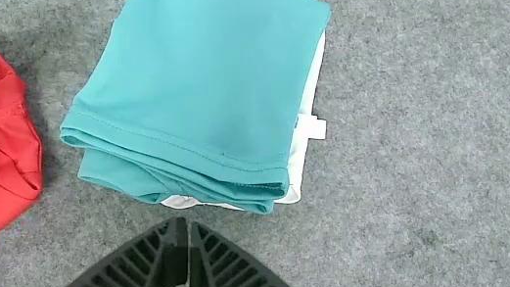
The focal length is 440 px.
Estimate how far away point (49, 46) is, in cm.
31.9
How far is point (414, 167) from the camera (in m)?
0.35
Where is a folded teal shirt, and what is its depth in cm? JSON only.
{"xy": [208, 71], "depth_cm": 29.6}
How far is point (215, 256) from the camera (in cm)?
11.8
